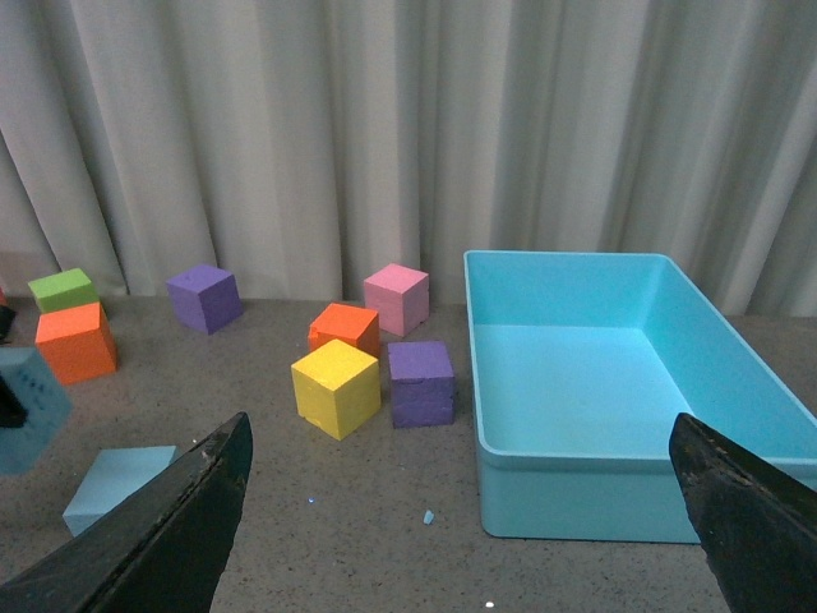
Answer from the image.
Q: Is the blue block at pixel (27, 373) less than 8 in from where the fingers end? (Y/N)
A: N
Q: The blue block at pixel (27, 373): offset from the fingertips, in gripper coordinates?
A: left 9.8 in, down 4.8 in, forward 7.1 in
